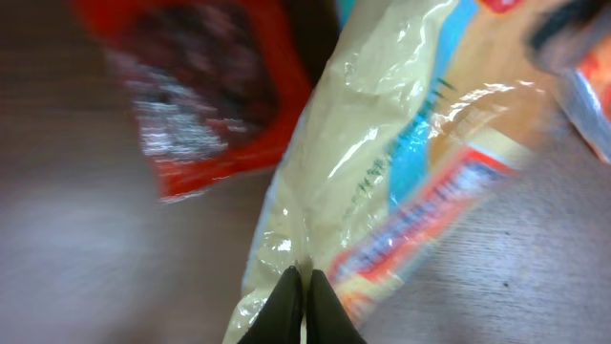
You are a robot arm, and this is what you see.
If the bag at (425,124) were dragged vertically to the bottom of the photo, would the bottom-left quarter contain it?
no
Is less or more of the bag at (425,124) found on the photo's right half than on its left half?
more
